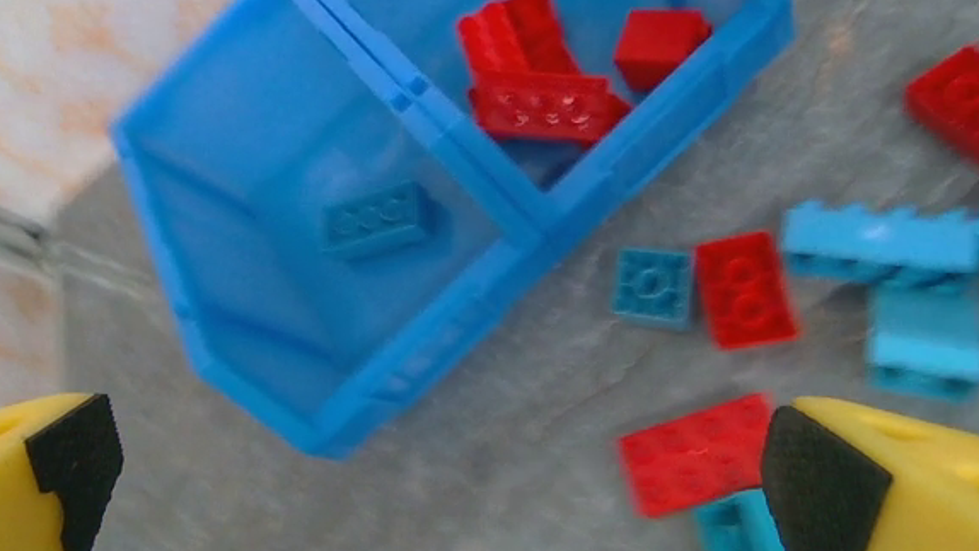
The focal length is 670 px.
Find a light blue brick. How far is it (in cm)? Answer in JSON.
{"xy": [652, 278], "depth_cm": 30.8}
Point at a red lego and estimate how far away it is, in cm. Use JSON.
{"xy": [693, 459], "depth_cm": 26.7}
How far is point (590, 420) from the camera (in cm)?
31.1
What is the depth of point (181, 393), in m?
0.446
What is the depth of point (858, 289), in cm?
28.1
